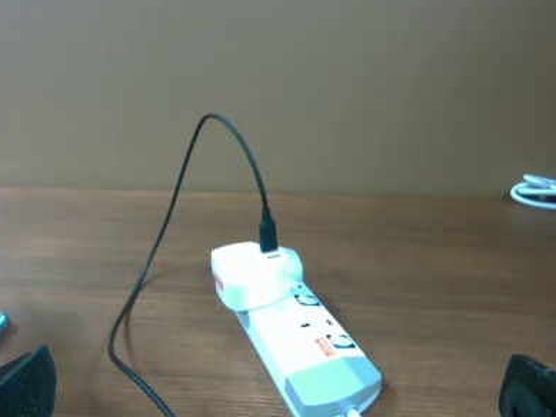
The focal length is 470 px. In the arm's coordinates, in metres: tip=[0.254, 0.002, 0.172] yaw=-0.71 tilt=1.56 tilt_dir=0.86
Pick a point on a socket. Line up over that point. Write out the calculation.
Socket: pixel (298, 336)
Where the gripper would land: below the picture
Offset right in the picture ≈ 0.016 m
Offset up in the picture ≈ 0.199 m
Picture right, in the arm's axes = (cos(yaw), sin(yaw)) = (cos(-0.71), sin(-0.71)) = (0.758, -0.652)
Picture up, in the arm's axes = (-sin(yaw), cos(yaw)) = (0.652, 0.758)
Move = offset right × picture right + offset up × picture up = 0.016 × (0.758, -0.652) + 0.199 × (0.652, 0.758) = (0.142, 0.140) m
New position = tip + move = (0.254, 0.002) + (0.142, 0.140) = (0.396, 0.142) m
Distance to move = √(0.142² + 0.140²) = 0.199 m
Lined up before moving (within 0.02 m)? 0.199 ≥ 0.02, so no
